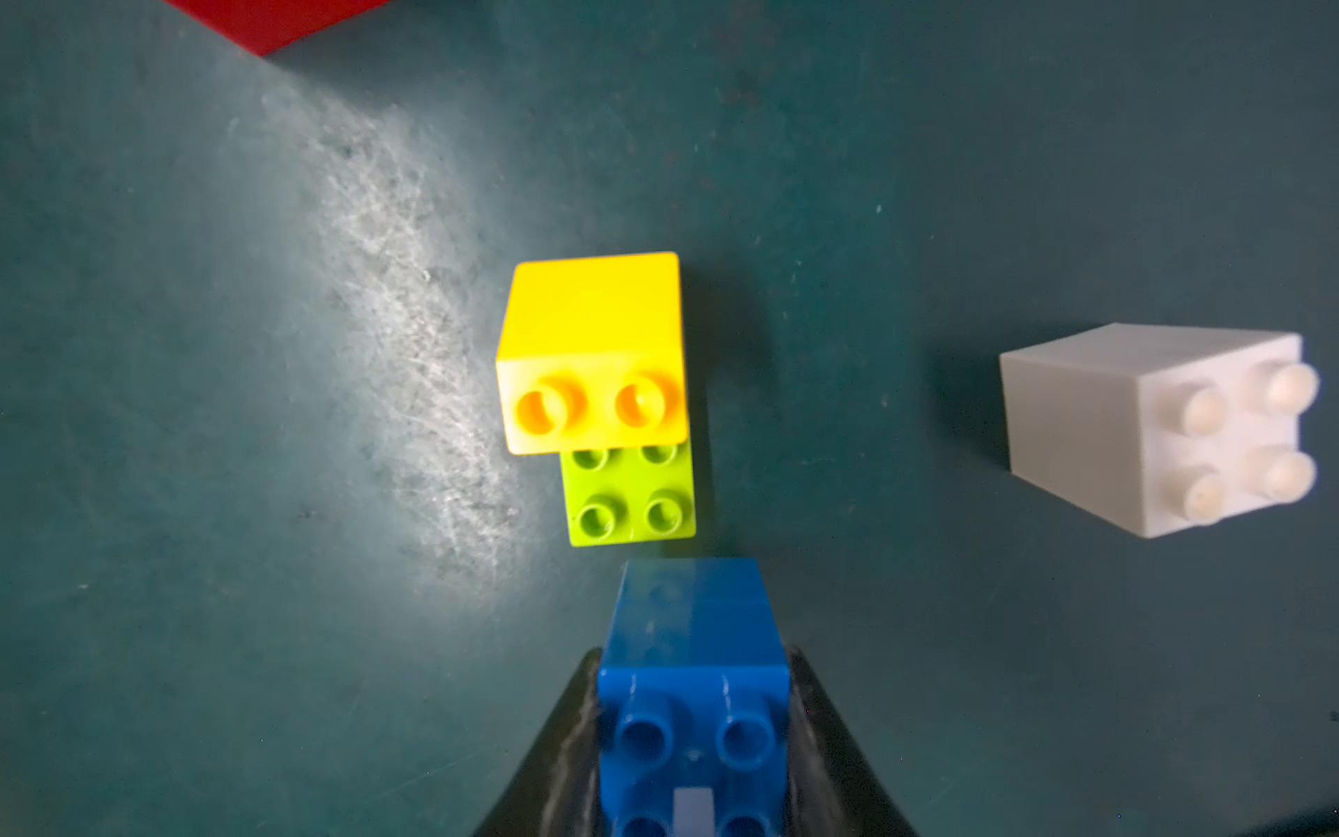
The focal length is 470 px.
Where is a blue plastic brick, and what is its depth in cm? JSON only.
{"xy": [694, 675], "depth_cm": 7.7}
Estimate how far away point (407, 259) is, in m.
0.115
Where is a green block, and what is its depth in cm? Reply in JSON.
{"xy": [625, 486], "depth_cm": 10.9}
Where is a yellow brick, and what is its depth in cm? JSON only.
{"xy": [593, 329], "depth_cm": 8.4}
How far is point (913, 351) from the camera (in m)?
0.126
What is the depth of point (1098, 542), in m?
0.140
